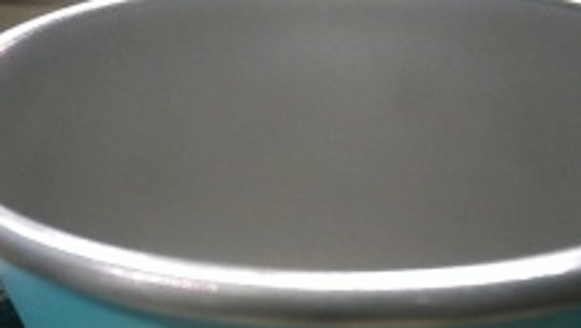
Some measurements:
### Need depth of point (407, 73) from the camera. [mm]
102 millimeters

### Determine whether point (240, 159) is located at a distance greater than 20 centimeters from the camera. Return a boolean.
false

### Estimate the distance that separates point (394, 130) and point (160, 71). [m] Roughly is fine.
0.04 meters

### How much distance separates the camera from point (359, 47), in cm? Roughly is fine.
10 centimeters

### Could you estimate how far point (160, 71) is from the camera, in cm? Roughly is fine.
10 centimeters

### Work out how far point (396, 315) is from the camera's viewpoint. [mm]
37 millimeters

